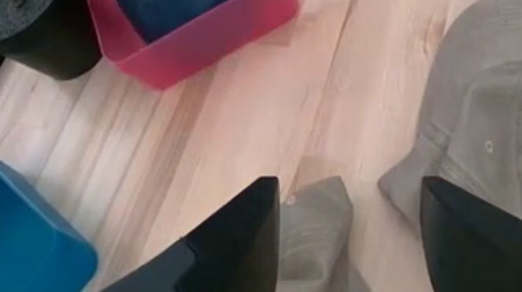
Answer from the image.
Prompt: How far to the side of the end effector does the mid-table tan hat at pixel column 315, row 275 lie?
Response: left 0.5 centimeters

Prompt: What direction, left or right, puts the gripper in line with the bin at pixel column 198, row 46?
A. right
B. left
Response: B

Prompt: How far in front of the tool tip does the bin at pixel column 198, row 46 sit along the tool axis, ignoring sideways offset?
A. 72.2 centimeters
B. 18.6 centimeters
C. 9.4 centimeters
D. 36.6 centimeters
Response: D

Prompt: What forward advance puts the fingertips level with the mid-table tan hat at pixel column 315, row 275?
A. 16.9 centimeters
B. 2.9 centimeters
C. 5.2 centimeters
D. 9.4 centimeters
Response: A

